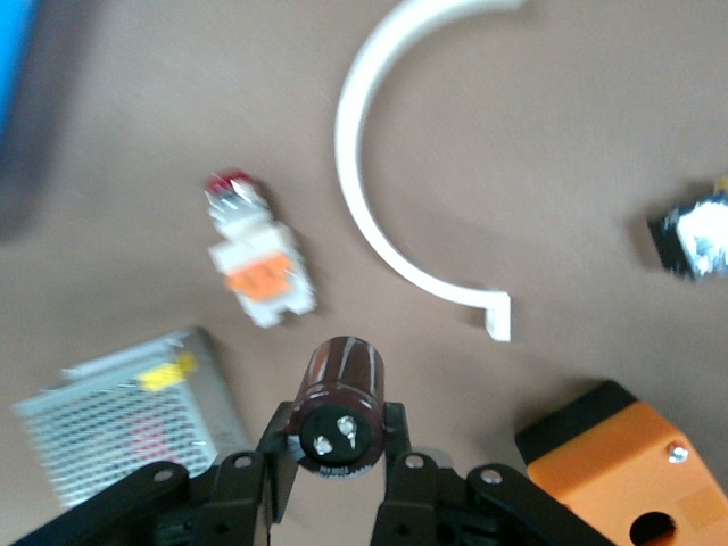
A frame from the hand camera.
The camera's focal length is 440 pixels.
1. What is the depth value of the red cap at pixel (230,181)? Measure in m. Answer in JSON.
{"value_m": 0.231}
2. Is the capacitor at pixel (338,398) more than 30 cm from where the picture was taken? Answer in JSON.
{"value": false}
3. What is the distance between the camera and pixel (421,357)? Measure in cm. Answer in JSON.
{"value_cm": 26.4}
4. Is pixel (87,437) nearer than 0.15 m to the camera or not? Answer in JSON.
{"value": false}
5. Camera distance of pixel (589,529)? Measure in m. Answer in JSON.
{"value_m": 0.091}
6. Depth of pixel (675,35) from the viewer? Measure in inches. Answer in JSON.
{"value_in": 8.9}
